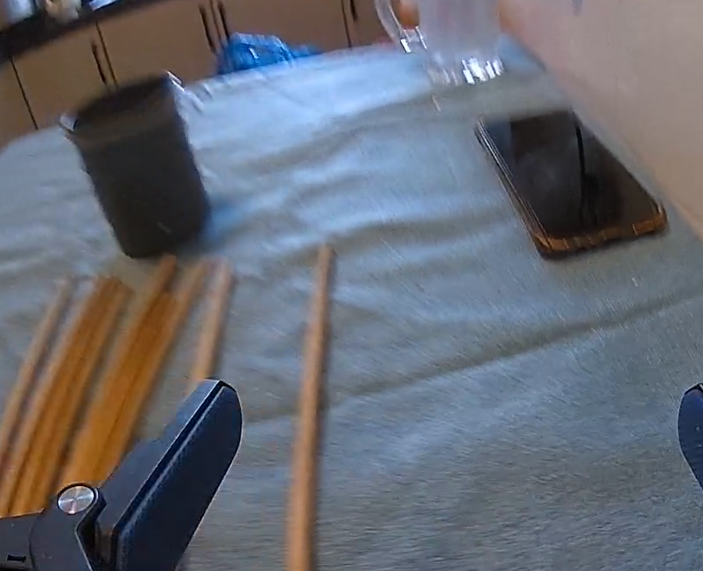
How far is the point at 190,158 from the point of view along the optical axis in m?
0.342

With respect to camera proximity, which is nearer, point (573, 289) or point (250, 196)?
point (573, 289)

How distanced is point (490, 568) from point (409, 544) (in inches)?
1.19

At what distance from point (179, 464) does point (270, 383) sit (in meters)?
0.159

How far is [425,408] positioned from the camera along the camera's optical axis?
221 millimetres

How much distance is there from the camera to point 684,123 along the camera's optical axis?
43.8cm

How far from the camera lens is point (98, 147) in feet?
0.962

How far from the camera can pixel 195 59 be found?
56.45 inches

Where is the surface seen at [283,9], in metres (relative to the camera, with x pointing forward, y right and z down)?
(1.356, -0.219, -0.754)

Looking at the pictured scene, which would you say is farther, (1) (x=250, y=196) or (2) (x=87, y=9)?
(2) (x=87, y=9)

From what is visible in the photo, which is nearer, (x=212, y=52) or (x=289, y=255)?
(x=289, y=255)

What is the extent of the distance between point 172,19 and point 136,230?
1296 mm

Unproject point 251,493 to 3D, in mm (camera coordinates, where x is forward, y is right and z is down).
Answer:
(206, -43, 84)

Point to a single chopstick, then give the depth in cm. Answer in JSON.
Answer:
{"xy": [308, 458], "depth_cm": 21.4}

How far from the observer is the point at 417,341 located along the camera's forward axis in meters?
0.251

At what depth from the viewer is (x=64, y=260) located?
0.373 m

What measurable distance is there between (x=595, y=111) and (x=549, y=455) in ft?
1.993

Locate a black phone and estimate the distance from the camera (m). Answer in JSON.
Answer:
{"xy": [571, 180], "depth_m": 0.309}

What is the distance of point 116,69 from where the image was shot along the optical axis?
4.702 ft
